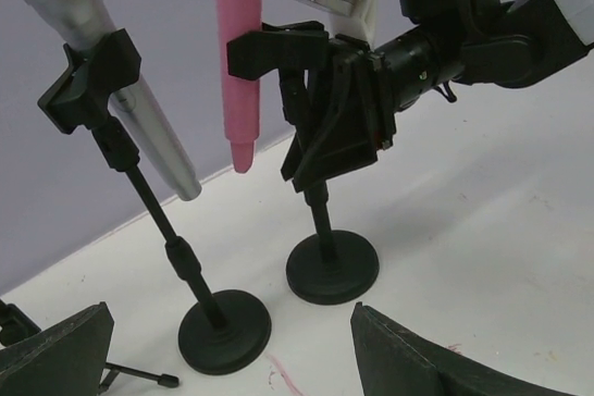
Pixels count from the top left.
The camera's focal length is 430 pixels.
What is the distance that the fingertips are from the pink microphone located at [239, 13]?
The pink microphone located at [239, 13] sits 250mm from the gripper's fingertips.
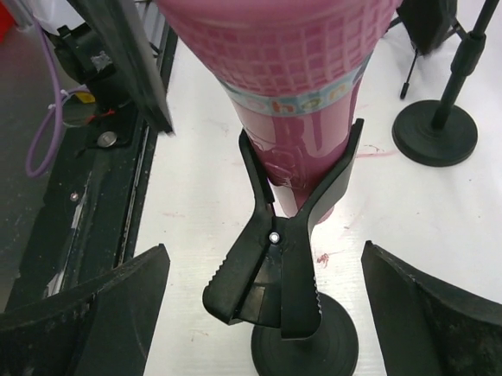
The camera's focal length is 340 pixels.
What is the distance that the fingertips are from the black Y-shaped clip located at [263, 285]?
The black Y-shaped clip located at [263, 285] sits 38mm from the gripper's fingertips.
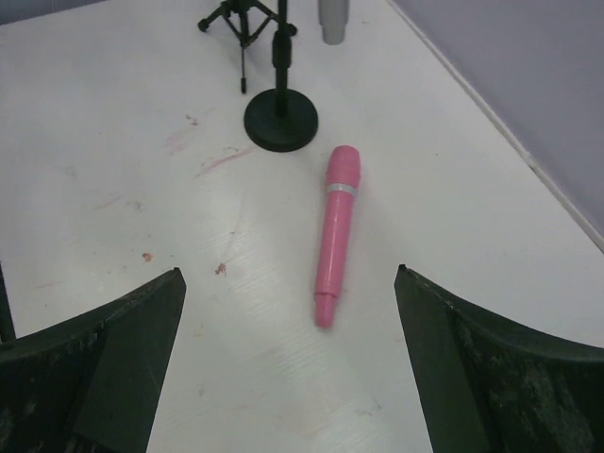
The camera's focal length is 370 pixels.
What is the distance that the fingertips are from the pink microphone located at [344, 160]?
The pink microphone located at [344, 160] sits 353mm from the gripper's fingertips.
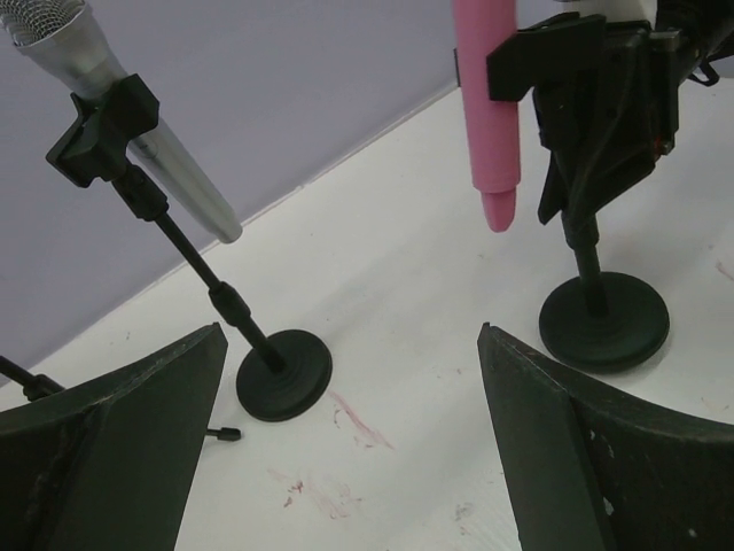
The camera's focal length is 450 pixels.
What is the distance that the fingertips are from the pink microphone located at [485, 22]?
The pink microphone located at [485, 22] sits 218mm from the gripper's fingertips.
